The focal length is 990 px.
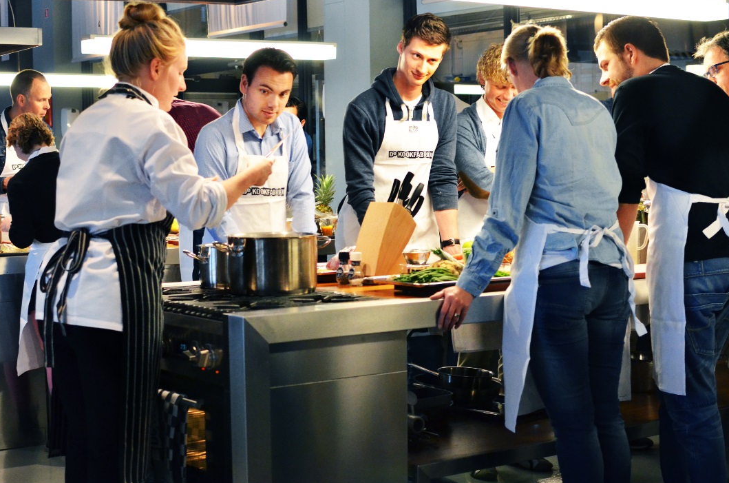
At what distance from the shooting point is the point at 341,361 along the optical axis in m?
2.48

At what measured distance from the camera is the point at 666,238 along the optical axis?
3043 mm

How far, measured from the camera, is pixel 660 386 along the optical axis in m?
3.08

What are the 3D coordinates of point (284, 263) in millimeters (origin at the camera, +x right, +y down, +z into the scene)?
(-218, 60, 2702)

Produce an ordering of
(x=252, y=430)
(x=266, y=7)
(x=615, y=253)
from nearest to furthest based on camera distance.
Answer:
(x=252, y=430) → (x=615, y=253) → (x=266, y=7)

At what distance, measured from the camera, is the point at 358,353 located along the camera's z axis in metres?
2.52

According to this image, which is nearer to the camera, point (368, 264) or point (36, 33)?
point (368, 264)

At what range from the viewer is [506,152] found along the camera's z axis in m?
2.70

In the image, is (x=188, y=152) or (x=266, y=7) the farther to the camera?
(x=266, y=7)

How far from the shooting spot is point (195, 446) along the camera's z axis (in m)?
2.53

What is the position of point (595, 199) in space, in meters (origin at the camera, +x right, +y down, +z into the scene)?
(0.63, -0.11, 2.73)

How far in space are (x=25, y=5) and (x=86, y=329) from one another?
13.3m

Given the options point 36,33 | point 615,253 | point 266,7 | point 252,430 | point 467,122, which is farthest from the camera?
point 266,7

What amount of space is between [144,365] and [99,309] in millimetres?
176

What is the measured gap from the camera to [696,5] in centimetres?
476

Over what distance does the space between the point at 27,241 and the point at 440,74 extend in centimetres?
631

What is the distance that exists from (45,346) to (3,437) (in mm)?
2419

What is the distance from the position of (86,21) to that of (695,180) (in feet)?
36.0

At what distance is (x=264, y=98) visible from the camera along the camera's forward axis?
132 inches

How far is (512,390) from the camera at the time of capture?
9.15 feet

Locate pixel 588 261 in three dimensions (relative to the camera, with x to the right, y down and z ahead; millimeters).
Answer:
(606, 54, 2697)

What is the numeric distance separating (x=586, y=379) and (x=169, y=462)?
3.77ft

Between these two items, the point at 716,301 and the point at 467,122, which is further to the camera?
the point at 467,122
